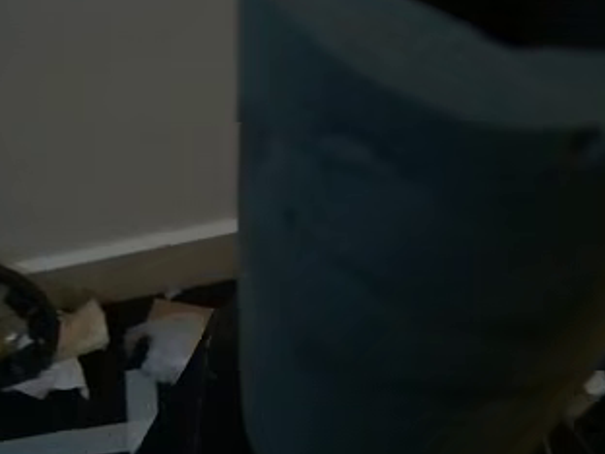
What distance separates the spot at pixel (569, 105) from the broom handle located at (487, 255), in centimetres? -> Approx. 1.1 centimetres
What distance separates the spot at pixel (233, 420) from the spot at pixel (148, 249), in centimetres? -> Approx. 71.2 centimetres
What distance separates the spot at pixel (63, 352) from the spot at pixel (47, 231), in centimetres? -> Approx. 12.2 centimetres
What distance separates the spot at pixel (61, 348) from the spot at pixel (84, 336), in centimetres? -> Approx. 2.5 centimetres
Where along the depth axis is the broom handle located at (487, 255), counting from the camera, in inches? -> Approx. 2.0 inches
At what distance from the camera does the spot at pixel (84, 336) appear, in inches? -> Approx. 30.6 inches
